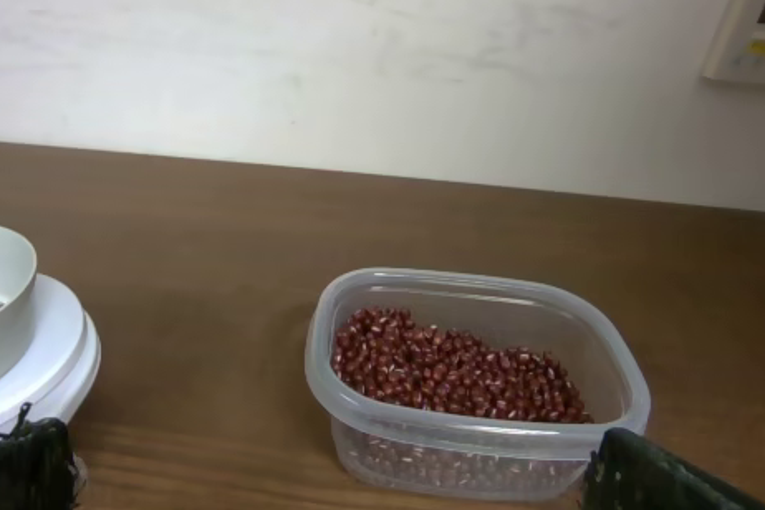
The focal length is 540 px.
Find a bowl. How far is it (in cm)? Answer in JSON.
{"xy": [433, 452], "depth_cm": 24.6}
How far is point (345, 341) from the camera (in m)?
0.29
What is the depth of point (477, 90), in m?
0.57
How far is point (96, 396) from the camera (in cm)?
31.7
